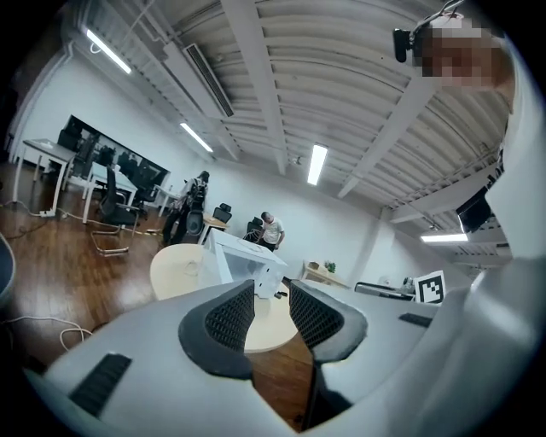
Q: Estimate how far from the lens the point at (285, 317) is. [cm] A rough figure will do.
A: Somewhere near 62 centimeters.
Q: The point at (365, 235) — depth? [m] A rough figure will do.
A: Approximately 2.98 meters.
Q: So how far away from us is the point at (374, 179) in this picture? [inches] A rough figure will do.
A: 87 inches from the camera.
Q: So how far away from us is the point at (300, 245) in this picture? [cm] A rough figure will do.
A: 320 centimeters from the camera.
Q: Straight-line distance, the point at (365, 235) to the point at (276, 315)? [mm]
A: Estimated: 3401 millimeters.
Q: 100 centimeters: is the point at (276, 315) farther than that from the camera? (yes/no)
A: no
